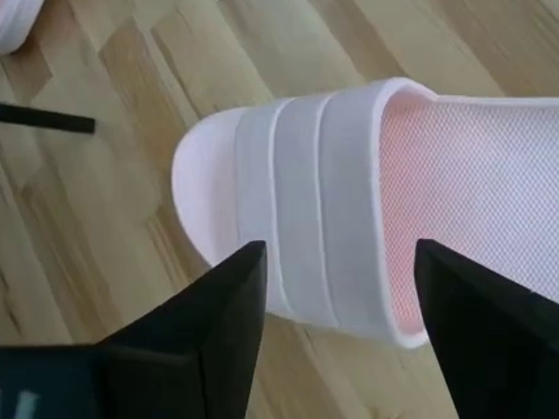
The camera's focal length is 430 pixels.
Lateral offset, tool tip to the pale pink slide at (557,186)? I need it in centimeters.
Right: 9.4 cm.
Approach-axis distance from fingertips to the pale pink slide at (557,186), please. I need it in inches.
2.8 in.
